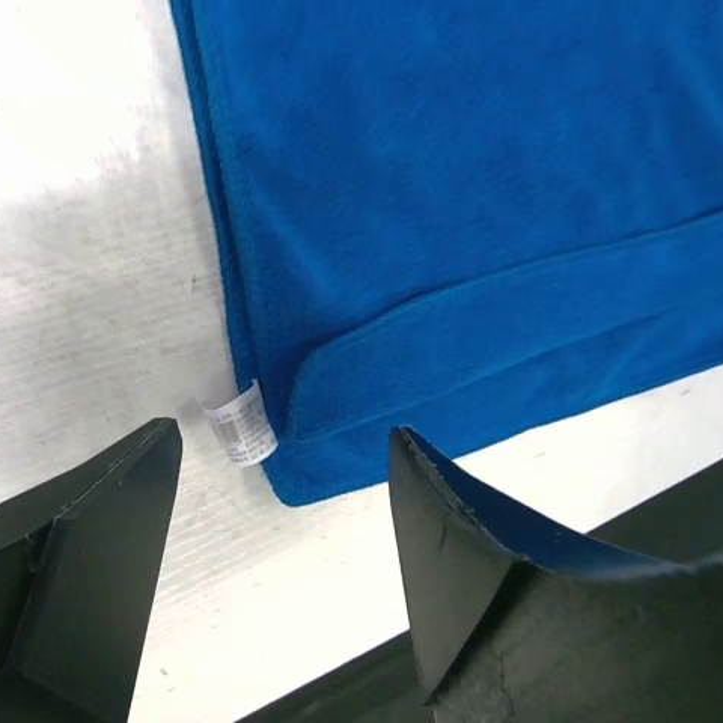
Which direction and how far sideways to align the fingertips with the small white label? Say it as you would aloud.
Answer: Left: sixteen millimetres
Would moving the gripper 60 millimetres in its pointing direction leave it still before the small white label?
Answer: No
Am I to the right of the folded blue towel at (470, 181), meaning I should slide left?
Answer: No
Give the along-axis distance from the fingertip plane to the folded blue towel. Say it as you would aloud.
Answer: One hundred eight millimetres
